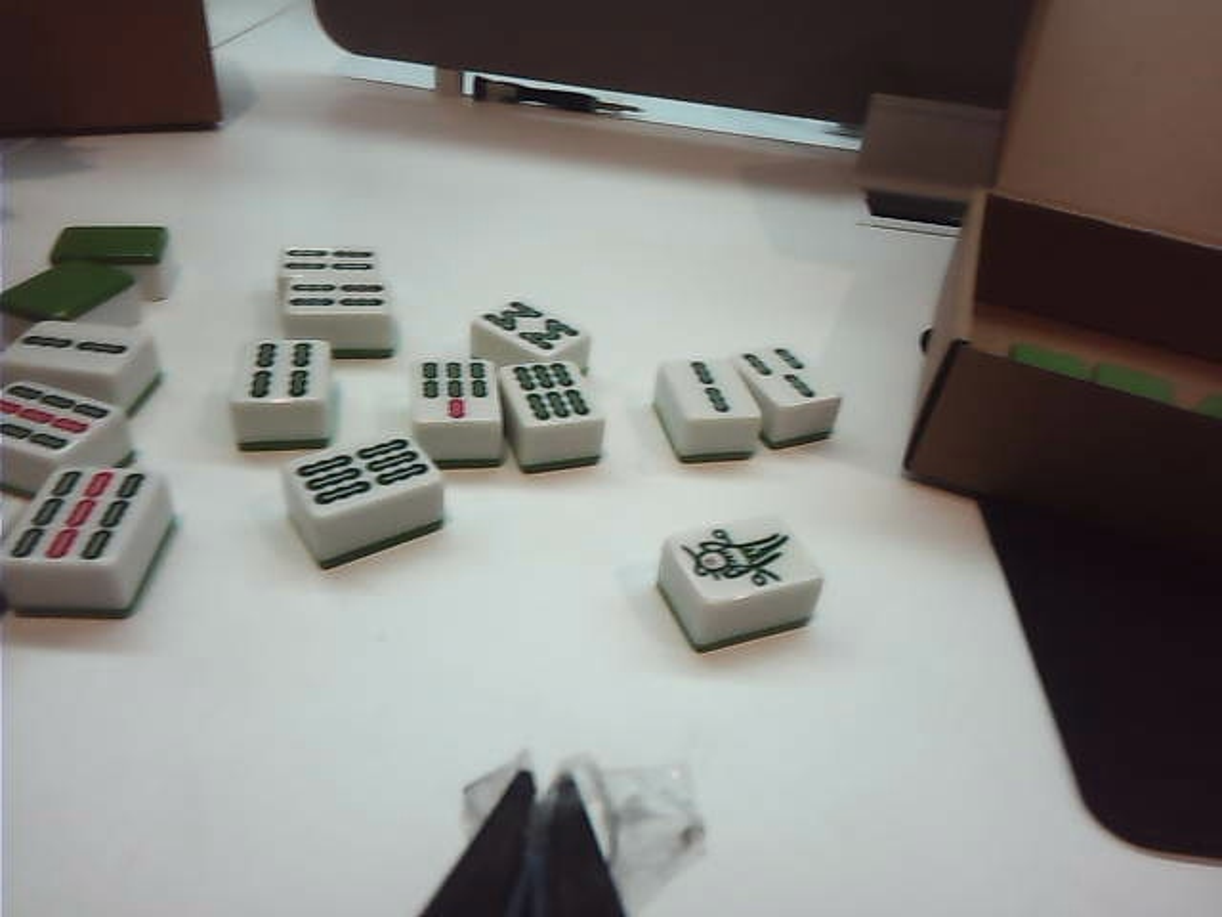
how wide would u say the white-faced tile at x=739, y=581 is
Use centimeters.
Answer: 4.8 centimeters.
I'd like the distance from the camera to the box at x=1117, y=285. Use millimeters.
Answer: 456 millimeters.
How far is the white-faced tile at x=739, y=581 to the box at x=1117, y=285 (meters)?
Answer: 0.320 meters.
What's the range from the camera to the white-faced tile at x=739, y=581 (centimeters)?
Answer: 26.5 centimeters.
